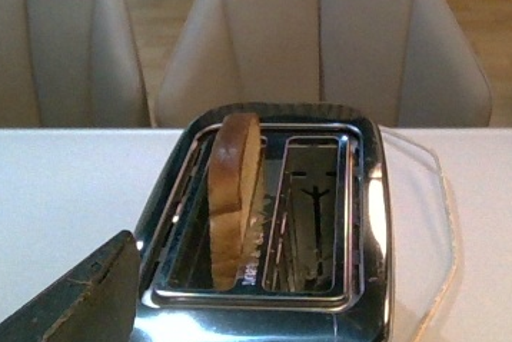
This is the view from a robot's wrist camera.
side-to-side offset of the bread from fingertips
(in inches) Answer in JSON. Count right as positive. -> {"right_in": -2.4}
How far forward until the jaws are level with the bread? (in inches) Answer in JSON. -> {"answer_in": 8.0}
